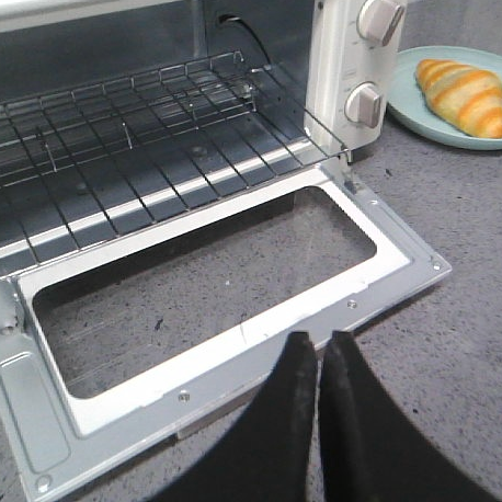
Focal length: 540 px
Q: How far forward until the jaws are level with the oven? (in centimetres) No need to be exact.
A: 38 centimetres
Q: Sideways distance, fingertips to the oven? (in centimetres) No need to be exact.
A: Left: 13 centimetres
